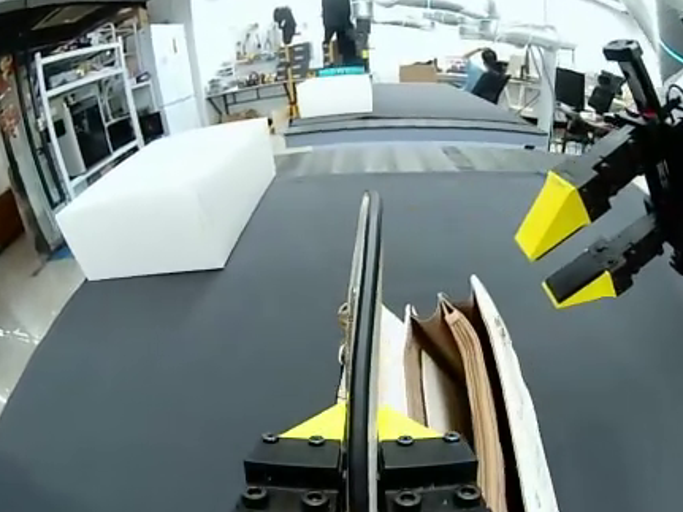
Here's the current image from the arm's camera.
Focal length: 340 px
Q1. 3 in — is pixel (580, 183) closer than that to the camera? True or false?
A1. False.

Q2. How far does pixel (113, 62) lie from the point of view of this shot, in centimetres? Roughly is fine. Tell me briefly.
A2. The depth of pixel (113, 62) is 284 cm.

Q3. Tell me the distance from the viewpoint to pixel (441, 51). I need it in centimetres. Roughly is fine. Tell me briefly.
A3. The distance between the lens and pixel (441, 51) is 440 cm.

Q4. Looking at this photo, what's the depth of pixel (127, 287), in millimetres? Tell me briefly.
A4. Pixel (127, 287) has a depth from the camera of 473 mm.

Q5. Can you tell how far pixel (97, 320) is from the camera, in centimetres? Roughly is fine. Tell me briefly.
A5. Pixel (97, 320) has a depth from the camera of 41 cm.

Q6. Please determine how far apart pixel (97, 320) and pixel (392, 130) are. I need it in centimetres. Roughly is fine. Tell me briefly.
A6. A string stretched from pixel (97, 320) to pixel (392, 130) would measure 110 cm.

